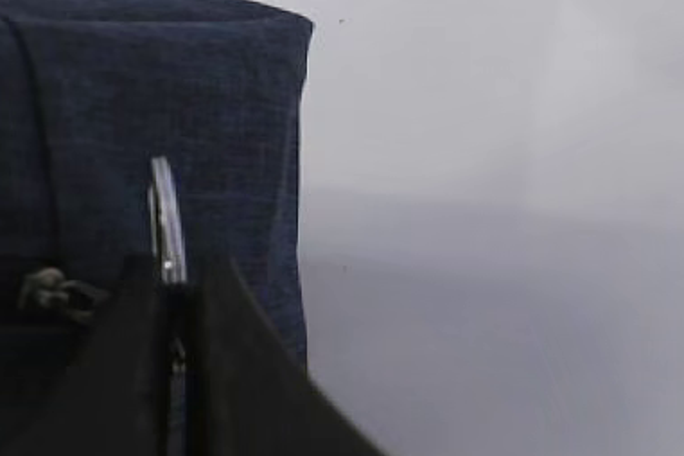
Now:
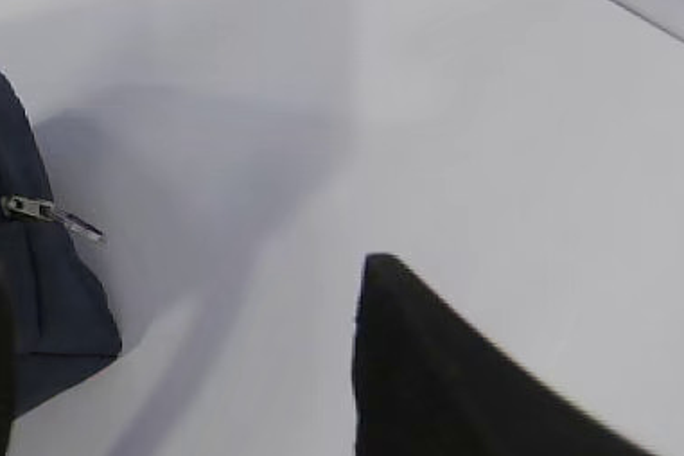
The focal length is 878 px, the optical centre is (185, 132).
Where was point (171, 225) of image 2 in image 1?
[443, 349]
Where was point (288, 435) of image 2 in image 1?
out of view
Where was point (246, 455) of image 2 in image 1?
out of view
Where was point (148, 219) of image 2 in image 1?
[410, 330]
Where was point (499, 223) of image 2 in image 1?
out of view
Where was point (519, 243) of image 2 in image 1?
out of view
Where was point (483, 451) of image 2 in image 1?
on the gripper
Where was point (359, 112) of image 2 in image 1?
out of view
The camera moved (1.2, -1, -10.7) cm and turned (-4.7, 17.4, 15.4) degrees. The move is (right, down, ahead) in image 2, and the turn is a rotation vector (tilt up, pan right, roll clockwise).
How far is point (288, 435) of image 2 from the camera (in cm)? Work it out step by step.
In image 1: out of view, so can't triangulate
Depth ≈ 34.0 cm
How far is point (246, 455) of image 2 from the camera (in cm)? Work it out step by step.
In image 1: out of view, so can't triangulate
Depth ≈ 34.2 cm
